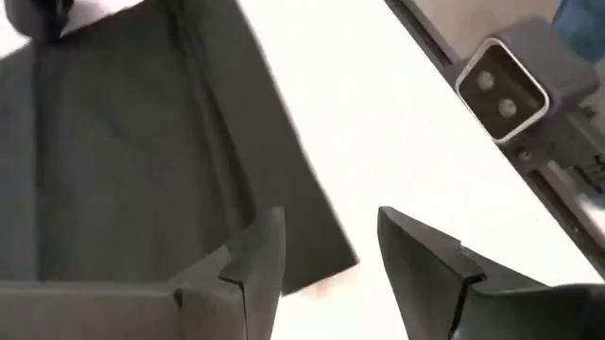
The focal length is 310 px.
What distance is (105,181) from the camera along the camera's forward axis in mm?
189

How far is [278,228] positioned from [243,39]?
0.560 ft

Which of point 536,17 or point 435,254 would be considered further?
point 536,17

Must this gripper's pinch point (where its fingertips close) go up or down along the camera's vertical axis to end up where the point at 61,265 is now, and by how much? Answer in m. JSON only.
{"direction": "down", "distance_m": 0.034}

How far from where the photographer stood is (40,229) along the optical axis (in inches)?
7.18

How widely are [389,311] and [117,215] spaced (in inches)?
6.37

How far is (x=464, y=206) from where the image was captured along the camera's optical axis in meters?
0.158

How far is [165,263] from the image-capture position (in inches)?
6.64

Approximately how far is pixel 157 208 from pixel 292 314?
0.324ft

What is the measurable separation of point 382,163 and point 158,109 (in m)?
0.149

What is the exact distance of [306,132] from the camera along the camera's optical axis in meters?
0.185

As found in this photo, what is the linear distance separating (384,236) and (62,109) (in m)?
0.233

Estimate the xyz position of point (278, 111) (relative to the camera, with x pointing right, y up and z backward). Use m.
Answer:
(-0.017, 0.038, -0.192)

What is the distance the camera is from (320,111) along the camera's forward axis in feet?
0.617

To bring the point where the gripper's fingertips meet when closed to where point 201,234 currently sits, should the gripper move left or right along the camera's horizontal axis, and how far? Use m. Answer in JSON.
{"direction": "left", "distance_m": 0.068}

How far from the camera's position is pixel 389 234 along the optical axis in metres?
0.098

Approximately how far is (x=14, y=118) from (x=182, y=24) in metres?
0.135

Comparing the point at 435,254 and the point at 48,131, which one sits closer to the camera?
the point at 435,254

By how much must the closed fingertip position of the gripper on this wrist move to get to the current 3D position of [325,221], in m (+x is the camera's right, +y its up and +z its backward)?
(0.001, -0.007, -0.057)

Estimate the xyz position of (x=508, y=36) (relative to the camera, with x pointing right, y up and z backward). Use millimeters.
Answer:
(94, 63, -140)

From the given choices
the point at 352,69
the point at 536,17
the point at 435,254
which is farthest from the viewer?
the point at 352,69

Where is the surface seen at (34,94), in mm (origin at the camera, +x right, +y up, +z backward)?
(-194, 56, -217)

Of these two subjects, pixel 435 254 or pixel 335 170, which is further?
pixel 335 170

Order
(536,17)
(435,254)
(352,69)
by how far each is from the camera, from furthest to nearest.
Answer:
(352,69) > (536,17) > (435,254)

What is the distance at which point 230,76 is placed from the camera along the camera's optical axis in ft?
0.671

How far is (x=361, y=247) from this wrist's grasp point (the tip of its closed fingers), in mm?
58

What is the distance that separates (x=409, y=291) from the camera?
84mm
